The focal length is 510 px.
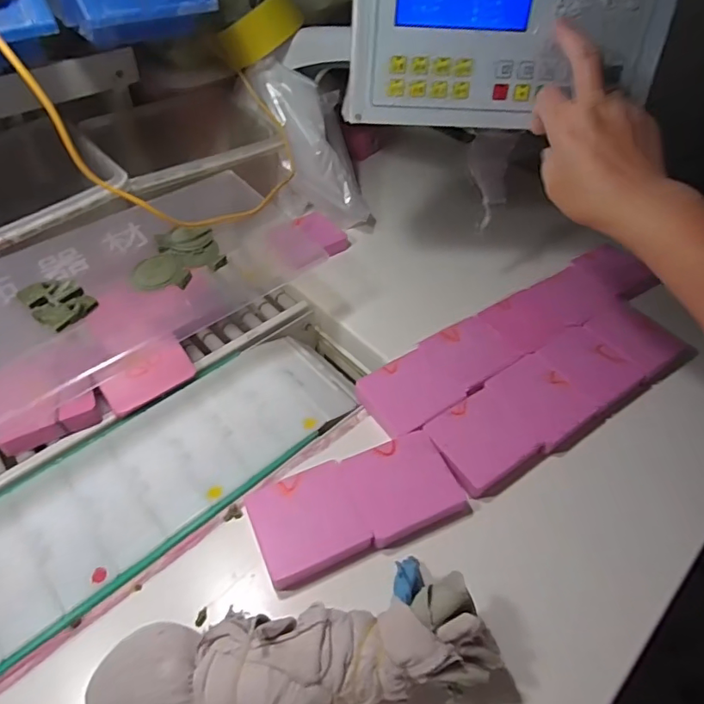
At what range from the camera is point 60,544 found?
14.72 inches

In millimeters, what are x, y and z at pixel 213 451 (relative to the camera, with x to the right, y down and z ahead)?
(-116, 81, 426)

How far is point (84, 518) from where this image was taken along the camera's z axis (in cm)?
38.6

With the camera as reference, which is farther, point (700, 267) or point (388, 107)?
point (388, 107)

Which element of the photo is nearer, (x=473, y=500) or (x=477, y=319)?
(x=473, y=500)

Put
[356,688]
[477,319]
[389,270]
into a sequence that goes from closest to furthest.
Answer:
[356,688] < [477,319] < [389,270]

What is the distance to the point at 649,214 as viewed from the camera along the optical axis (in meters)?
0.330

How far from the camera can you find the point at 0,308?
40.3 cm

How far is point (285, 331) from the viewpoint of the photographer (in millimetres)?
540

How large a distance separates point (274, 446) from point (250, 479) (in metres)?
0.034

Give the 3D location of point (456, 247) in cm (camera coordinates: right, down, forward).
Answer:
(13.3, -13.5, 64.2)

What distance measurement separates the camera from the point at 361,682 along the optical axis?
0.298m

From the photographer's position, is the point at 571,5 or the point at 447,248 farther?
the point at 447,248

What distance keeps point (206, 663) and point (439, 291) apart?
45.7cm

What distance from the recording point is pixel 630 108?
13.71 inches

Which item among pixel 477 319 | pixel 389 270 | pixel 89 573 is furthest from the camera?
pixel 389 270

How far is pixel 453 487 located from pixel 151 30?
18.73 inches

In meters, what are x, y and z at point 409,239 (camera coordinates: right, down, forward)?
(0.074, -0.148, 0.652)

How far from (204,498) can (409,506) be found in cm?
15.8

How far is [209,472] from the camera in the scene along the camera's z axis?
1.357ft

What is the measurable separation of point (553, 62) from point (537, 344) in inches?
9.99

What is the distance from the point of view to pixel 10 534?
14.87 inches

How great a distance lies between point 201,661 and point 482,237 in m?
0.526
